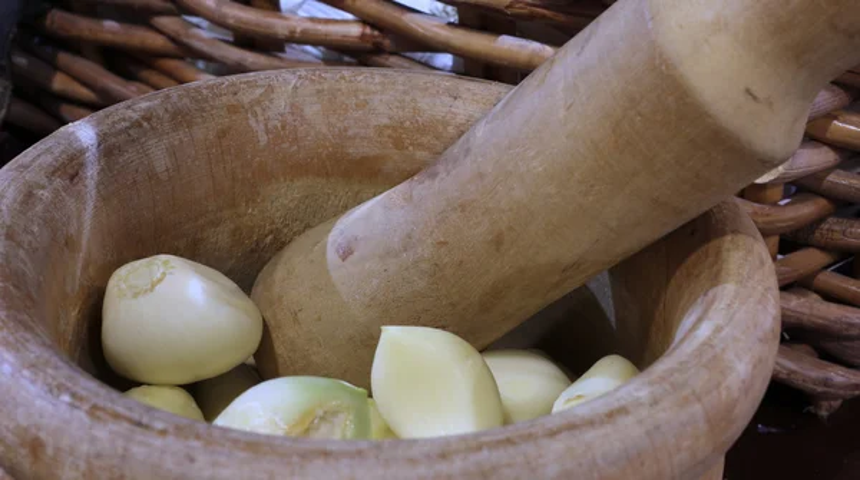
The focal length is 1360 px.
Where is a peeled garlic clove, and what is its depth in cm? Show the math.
Position in the image: (177, 321)
Opposite edges: (102, 314), (261, 330)
Apparent size = sqrt((261 - 102)^2 + (330 - 314)^2) = 160 px
Actual size ≈ 2.5 cm
Depth = focal length * actual size / apparent size = 1360 * 2.5 / 160 = 21.2 cm
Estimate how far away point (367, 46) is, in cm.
28.0
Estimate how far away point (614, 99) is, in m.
0.194
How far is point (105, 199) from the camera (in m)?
0.219
